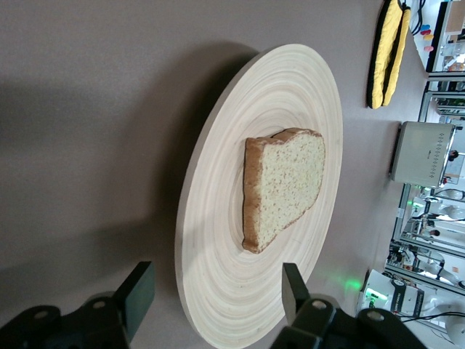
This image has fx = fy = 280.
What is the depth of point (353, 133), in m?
0.605
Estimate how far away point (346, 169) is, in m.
0.623
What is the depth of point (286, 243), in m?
0.370
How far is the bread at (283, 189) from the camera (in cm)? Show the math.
Actual size ≈ 11.3 cm
Edge pixels: (281, 230), (286, 129)
Apparent size = √((286 - 281)² + (230 - 129)²) = 101 px
Distance = focal length · actual size / apparent size = 280 · 11.3 / 101 = 31.3 cm
